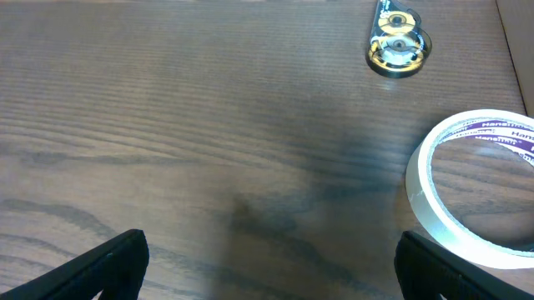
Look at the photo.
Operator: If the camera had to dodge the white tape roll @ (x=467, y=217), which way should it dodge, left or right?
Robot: Left.
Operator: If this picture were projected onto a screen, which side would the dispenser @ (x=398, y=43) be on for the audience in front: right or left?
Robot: Right.
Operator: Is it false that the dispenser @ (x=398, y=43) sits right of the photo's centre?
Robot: No.
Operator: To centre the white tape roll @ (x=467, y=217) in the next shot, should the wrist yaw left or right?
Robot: Right.
